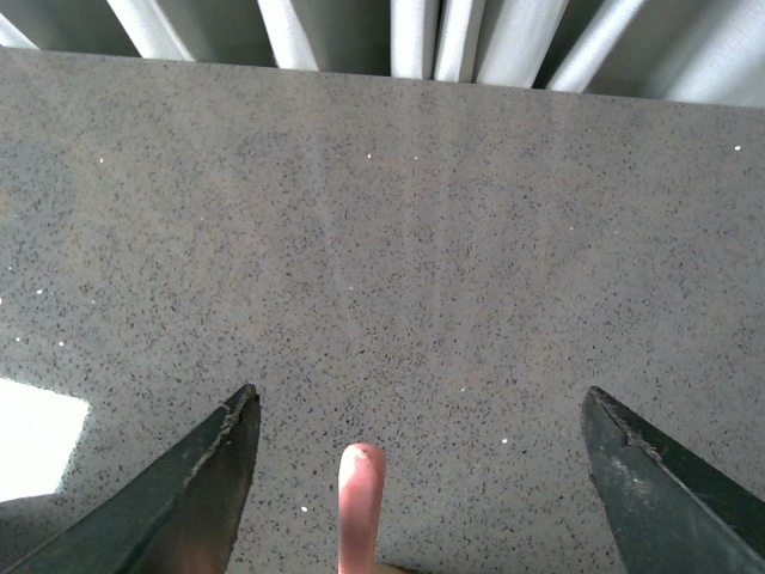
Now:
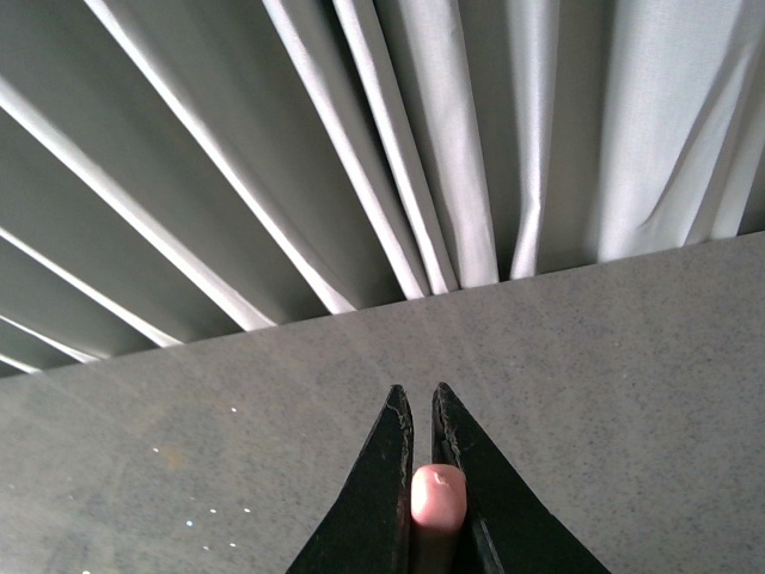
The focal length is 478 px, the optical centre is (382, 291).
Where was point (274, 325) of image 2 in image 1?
[190, 61]
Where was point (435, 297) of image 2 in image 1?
[437, 83]
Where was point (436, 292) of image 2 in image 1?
[441, 78]
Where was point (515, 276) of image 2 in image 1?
[556, 87]
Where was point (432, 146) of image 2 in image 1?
out of view
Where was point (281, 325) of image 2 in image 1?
[201, 63]
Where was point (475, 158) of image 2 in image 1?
out of view
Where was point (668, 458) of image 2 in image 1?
[704, 365]
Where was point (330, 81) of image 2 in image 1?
out of view
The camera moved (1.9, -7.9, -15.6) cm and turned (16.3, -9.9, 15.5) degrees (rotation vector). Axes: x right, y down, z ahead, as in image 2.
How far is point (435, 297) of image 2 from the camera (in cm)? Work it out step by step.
In image 1: (437, 83)
Lens distortion: small
With the camera's turn undone = (437, 83) rotated by (-16.3, 9.9, -15.5) degrees = (477, 209)
Parallax in y = 209 - 297 = -88 px
Pixels from centre = 209 - 291 = -82 px
Depth = (focal length * move down - pixels from centre * move ahead) / parallax = (478 * (-7.9) - (-82) * (-15.6)) / (-88) = (-3776.2 - 1279.2) / (-88) = -5055.4 / (-88) = 57.4 cm
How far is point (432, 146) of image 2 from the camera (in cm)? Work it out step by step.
In image 1: out of view, so can't triangulate
Estimated depth: about 40.0 cm
